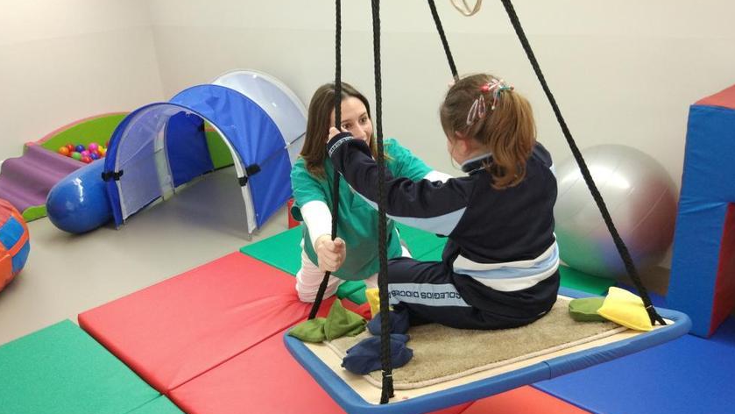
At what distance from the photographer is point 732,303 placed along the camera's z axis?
8.88 ft

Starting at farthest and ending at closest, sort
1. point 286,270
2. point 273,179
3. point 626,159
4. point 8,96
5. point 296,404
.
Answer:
point 8,96
point 273,179
point 286,270
point 626,159
point 296,404

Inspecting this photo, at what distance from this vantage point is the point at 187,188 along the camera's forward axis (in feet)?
16.3

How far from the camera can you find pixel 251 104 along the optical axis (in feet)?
13.6

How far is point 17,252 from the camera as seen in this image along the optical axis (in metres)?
3.36

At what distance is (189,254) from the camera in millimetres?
3817

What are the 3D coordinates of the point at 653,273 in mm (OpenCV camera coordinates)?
(1472, 341, 3147)

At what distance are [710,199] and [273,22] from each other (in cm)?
337

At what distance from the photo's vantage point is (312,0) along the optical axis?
169 inches

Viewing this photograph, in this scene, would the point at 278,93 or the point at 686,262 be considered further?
the point at 278,93

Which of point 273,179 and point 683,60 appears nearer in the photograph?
point 683,60

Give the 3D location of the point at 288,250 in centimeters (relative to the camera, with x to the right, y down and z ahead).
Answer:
(-46, 25, 356)

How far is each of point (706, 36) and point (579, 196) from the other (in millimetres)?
888

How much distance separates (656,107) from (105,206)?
350 cm

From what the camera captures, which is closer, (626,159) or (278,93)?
(626,159)

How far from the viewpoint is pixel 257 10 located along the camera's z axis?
15.6ft

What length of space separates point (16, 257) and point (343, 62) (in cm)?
236

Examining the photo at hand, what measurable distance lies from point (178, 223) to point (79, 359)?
1755 millimetres

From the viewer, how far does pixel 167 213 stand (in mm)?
4495

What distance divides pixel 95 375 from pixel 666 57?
2892 millimetres

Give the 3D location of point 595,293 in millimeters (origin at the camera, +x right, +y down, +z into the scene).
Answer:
(1071, 406, 2871)

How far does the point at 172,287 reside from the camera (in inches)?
127

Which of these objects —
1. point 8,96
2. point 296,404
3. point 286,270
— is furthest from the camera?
point 8,96
